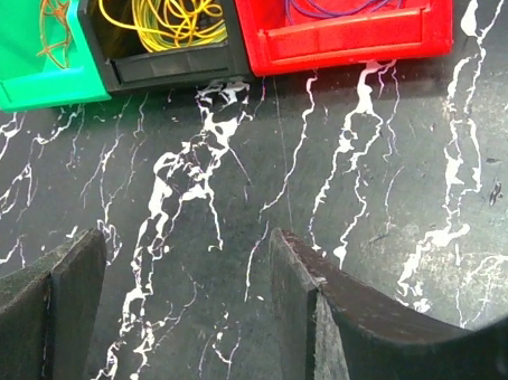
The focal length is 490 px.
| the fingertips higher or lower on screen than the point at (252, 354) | higher |
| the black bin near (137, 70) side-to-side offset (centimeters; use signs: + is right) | -4.3 |
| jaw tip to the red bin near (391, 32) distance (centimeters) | 20.1 |
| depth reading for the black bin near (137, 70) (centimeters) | 35.9 |
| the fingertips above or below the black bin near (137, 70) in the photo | below |
